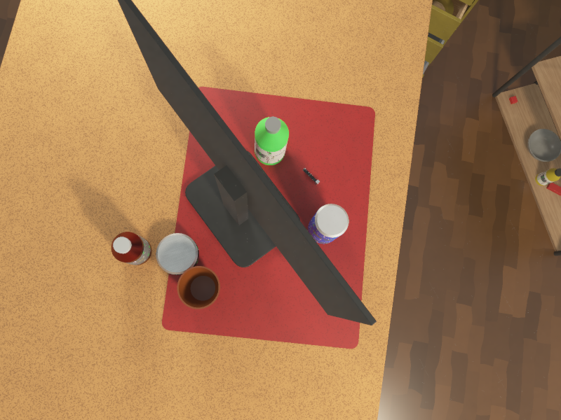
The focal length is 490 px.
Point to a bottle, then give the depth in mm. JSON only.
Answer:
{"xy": [271, 141], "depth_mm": 939}

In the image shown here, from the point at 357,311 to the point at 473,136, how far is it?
1658mm

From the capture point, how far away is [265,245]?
3.376 feet

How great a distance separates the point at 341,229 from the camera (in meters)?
0.93

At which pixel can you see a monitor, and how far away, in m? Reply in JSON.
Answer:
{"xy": [241, 186], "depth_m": 0.773}

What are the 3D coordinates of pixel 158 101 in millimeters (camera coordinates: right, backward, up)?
(-272, -1084, 243)

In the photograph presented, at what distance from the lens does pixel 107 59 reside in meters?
1.09

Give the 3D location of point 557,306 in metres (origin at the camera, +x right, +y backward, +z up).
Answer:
(1.096, -1.919, -0.384)

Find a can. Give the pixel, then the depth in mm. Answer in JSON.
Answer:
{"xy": [177, 253], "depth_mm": 991}

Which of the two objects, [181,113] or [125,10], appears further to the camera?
[181,113]

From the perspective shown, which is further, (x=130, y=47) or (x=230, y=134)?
(x=130, y=47)

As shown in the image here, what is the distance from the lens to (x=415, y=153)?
2.00 metres

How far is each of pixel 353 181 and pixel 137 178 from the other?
1.547 ft

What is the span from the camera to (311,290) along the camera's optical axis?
34.75 inches

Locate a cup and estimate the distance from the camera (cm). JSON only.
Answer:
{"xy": [198, 287], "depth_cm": 101.2}

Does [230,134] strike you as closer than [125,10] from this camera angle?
Yes

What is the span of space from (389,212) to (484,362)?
3.694 feet

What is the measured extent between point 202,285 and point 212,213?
0.15 m

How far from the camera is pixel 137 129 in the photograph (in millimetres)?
1069

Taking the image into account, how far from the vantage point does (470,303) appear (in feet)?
6.24

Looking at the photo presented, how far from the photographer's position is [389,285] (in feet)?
3.41
